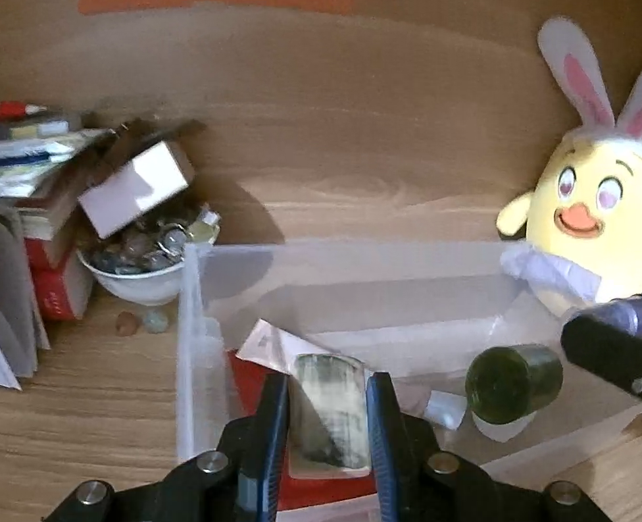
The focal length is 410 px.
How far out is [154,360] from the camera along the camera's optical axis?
0.830 ft

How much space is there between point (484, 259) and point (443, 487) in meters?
0.24

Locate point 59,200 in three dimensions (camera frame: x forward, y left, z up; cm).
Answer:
(21.7, 16.6, 4.1)

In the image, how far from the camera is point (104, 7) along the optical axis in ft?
0.74

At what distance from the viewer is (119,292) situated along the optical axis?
0.26 m

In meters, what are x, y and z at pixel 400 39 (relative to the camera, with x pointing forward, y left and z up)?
(0.283, -0.062, 0.176)

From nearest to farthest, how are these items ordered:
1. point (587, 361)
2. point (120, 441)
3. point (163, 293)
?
point (587, 361)
point (120, 441)
point (163, 293)

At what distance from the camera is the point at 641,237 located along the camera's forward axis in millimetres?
245

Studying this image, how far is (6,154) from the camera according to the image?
0.18 meters

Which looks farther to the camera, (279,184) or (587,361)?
(279,184)

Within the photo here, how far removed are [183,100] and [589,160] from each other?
0.33 m

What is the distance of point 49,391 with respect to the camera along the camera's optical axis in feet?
0.71

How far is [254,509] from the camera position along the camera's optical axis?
65 millimetres

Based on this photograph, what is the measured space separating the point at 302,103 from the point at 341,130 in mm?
40

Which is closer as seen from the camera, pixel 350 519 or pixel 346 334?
pixel 350 519

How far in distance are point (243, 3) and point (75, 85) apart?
0.14m

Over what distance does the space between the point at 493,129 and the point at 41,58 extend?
39.6 cm

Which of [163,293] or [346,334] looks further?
[346,334]

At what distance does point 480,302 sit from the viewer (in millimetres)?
313

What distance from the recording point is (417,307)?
0.981ft

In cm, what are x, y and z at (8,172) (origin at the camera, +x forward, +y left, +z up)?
(17.1, 17.2, 5.2)

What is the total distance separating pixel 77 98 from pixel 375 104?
0.792 ft

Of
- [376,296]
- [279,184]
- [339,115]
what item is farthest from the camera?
[279,184]
